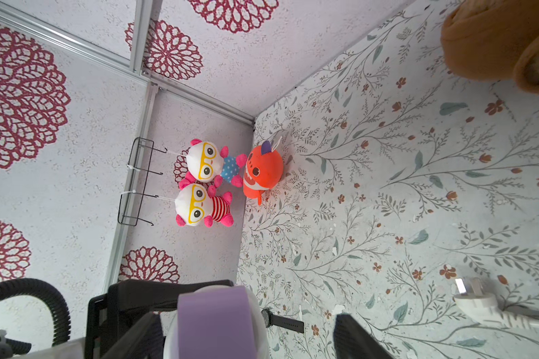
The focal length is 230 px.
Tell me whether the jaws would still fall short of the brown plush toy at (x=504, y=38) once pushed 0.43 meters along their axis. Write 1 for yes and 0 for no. 0
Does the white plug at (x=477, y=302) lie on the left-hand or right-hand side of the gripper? Right, no doubt.
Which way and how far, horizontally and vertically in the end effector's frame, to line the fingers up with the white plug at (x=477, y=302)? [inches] Shift 9 inches to the right and 4 inches down.
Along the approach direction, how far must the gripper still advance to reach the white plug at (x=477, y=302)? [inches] 4 inches more.
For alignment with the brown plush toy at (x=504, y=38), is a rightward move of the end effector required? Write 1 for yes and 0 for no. 1
